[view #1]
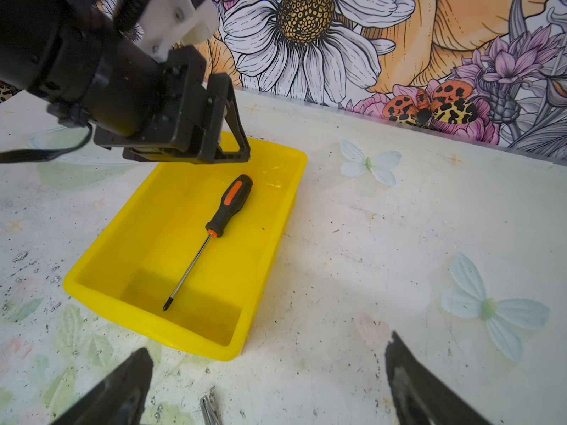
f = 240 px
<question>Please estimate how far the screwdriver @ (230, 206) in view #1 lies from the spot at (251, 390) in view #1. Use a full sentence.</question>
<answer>A string stretched from the screwdriver @ (230, 206) in view #1 to the spot at (251, 390) in view #1 would measure 7.8 inches.</answer>
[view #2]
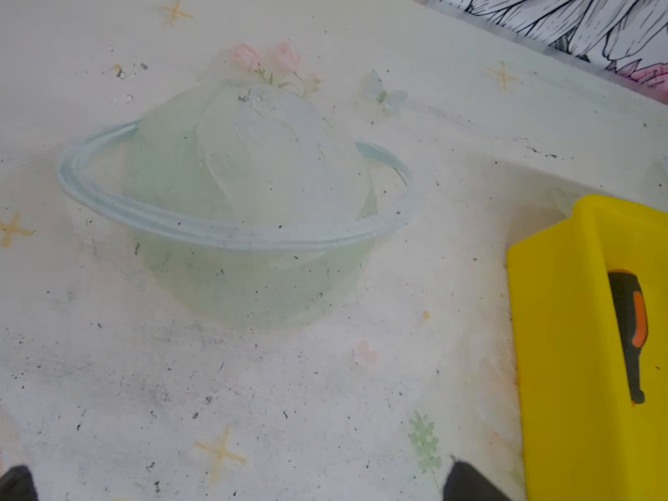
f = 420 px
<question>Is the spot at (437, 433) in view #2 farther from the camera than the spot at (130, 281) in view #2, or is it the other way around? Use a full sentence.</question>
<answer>Between the spot at (437, 433) in view #2 and the spot at (130, 281) in view #2, the one lying at greater depth is the spot at (437, 433) in view #2.</answer>
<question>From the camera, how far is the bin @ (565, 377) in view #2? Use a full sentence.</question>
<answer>In camera coordinates, the bin @ (565, 377) in view #2 has a depth of 12.2 inches.</answer>
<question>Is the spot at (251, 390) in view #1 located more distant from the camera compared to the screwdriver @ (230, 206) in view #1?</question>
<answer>nope</answer>
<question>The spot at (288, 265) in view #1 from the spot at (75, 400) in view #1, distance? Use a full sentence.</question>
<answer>A string stretched from the spot at (288, 265) in view #1 to the spot at (75, 400) in view #1 would measure 10.1 inches.</answer>
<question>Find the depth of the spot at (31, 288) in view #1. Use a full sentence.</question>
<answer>Looking through the camera, the spot at (31, 288) in view #1 is about 10.8 inches away.</answer>
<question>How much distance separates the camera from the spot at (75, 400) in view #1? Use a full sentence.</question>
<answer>The spot at (75, 400) in view #1 has a depth from the camera of 8.5 inches.</answer>
